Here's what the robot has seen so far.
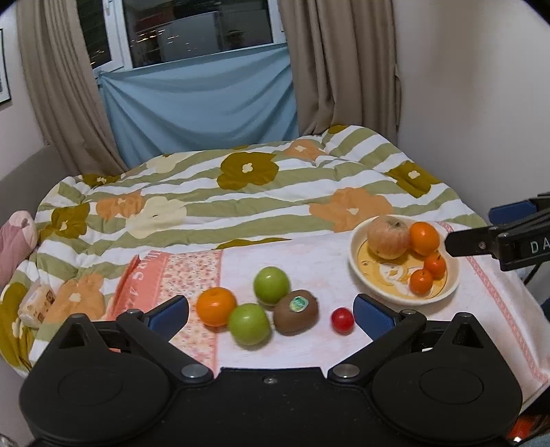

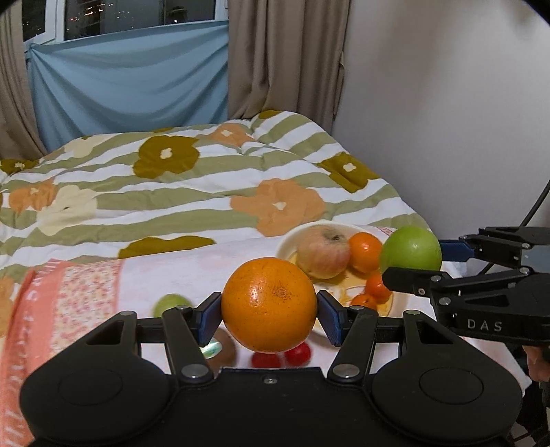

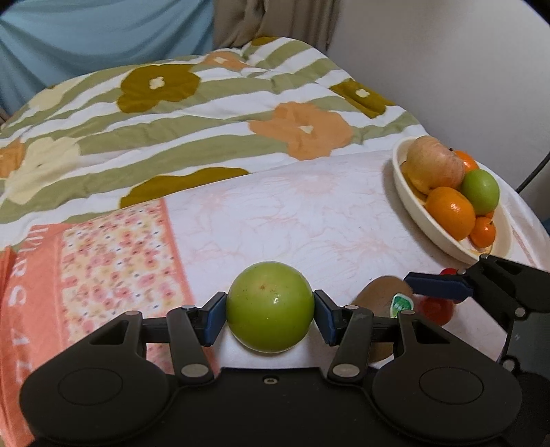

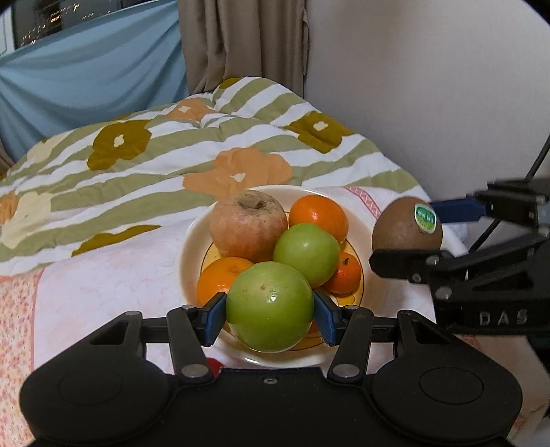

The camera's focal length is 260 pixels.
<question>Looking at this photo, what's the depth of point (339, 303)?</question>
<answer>Measured from the camera, point (339, 303) is 23cm away.</answer>
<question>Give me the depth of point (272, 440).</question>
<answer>From where the picture was taken, point (272, 440) is about 4cm away.</answer>
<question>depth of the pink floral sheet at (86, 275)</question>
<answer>Relative to the camera, the pink floral sheet at (86, 275) sits at a depth of 24cm.</answer>
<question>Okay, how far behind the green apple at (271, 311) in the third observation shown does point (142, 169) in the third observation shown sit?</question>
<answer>The distance from the camera to point (142, 169) in the third observation shown minus the distance to the green apple at (271, 311) in the third observation shown comes out to 35cm.</answer>
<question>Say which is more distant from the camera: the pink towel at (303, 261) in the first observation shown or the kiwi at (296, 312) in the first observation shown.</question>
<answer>Out of the pink towel at (303, 261) in the first observation shown and the kiwi at (296, 312) in the first observation shown, the one further from the camera is the pink towel.</answer>
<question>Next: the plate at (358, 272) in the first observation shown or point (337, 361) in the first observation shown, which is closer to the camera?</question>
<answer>Of the plate at (358, 272) in the first observation shown and point (337, 361) in the first observation shown, nearest the camera position is point (337, 361) in the first observation shown.</answer>
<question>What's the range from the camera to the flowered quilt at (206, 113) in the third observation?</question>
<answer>The flowered quilt at (206, 113) in the third observation has a depth from the camera of 59cm.</answer>
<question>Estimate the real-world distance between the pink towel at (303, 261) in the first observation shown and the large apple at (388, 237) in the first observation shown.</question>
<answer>The large apple at (388, 237) in the first observation shown lies at a distance from the pink towel at (303, 261) in the first observation shown of about 15cm.</answer>
